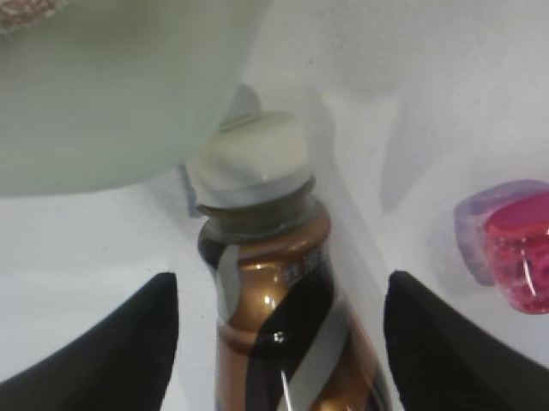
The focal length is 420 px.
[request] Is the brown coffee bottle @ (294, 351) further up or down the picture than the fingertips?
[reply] In the picture, the brown coffee bottle @ (294, 351) appears further down.
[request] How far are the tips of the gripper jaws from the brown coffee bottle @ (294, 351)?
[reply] It's 14 millimeters.
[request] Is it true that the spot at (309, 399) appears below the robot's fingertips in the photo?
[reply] Yes.
